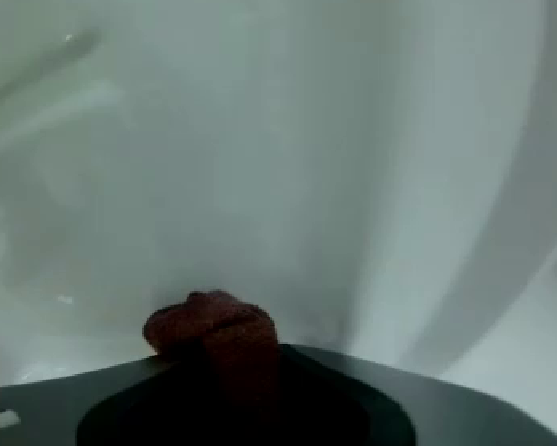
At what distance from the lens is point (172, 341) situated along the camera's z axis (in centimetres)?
8.8

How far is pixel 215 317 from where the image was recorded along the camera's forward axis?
0.301ft

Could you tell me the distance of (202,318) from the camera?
9.2 cm

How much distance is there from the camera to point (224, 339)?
0.282ft

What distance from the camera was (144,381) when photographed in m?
0.061

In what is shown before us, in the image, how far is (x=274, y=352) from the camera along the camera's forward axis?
3.47 inches

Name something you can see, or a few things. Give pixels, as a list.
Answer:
- white cabinet (260, 47)
